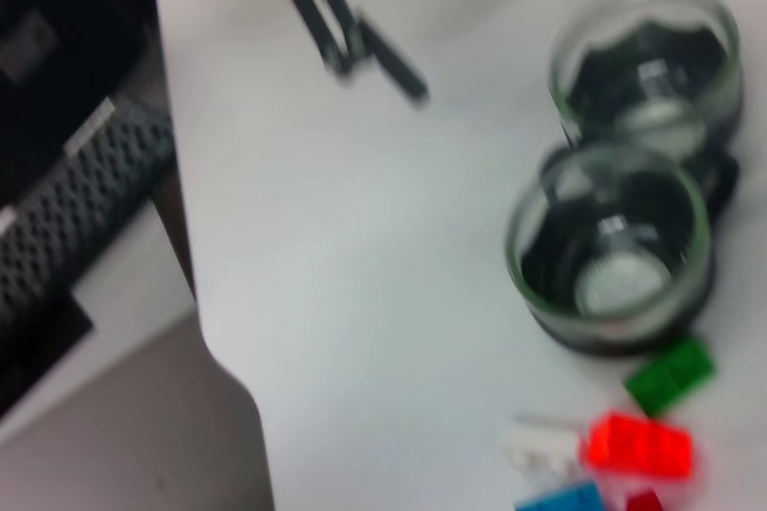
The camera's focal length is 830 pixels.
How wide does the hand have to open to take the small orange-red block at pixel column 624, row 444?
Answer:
~2.0 cm
